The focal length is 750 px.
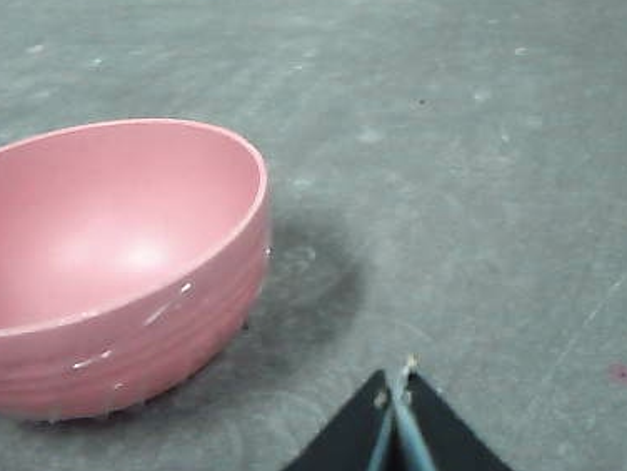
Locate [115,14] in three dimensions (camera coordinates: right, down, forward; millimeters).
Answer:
(-190, -214, 759)

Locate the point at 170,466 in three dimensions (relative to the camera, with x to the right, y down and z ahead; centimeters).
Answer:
(-5.1, 8.3, 27.8)

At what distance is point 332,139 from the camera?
18.75 inches

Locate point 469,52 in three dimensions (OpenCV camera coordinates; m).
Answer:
(0.118, -0.139, 0.565)

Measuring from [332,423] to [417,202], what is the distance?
30.1 cm

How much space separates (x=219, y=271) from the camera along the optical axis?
0.859 feet

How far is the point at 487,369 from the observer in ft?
0.953

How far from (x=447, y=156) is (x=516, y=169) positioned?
4.3 centimetres

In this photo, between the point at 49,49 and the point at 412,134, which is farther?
the point at 49,49

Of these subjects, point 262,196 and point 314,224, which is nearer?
point 262,196

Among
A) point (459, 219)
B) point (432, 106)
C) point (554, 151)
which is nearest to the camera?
point (459, 219)

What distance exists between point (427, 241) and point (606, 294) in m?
0.091

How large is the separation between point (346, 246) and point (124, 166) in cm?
11.1

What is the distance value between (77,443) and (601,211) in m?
0.260

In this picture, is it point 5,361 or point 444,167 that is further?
point 444,167

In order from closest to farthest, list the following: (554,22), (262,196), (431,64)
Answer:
(262,196)
(431,64)
(554,22)

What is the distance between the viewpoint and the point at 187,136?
1.134ft

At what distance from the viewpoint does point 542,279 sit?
0.331 meters

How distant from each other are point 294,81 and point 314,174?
0.146 meters

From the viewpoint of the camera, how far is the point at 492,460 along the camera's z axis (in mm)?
94

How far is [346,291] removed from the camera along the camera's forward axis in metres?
0.347

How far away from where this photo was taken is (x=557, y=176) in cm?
40.1

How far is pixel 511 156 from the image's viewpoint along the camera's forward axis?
426mm
